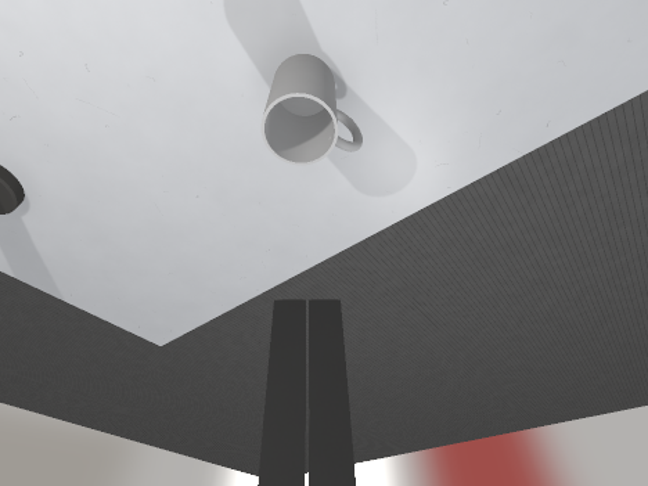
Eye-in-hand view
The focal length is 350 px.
extra camera distance the spot at pixel 522,294 compared to the spot at pixel 629,111:
807 millimeters
the mug located at 303,118 → the spot at pixel 212,100 length:
107 millimeters
the spot at pixel 629,111 to the spot at pixel 506,229 straight line:
664 millimeters
range to the spot at pixel 525,317:
2348 millimeters
the spot at pixel 525,317 distance from the spot at pixel 522,294:
281 millimeters
3D dist the spot at pixel 485,171 to the spot at pixel 148,223:
492 millimeters
